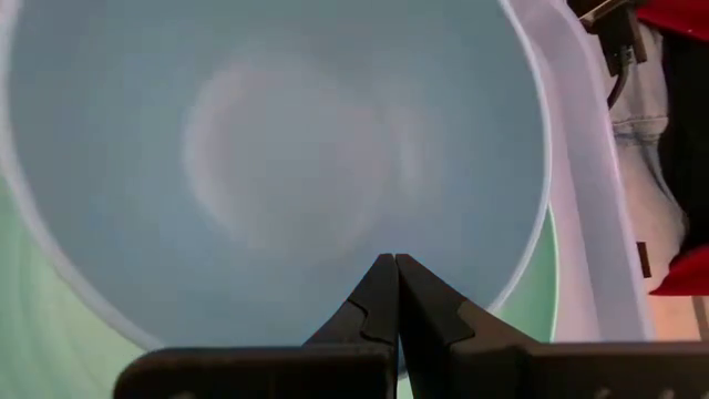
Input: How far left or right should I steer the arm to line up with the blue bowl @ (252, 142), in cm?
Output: Left 5.7 cm.
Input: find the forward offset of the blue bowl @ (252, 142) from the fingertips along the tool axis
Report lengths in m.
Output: 0.061 m.
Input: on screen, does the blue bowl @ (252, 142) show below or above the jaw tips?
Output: Above.
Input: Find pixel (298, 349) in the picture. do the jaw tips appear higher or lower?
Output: Higher.
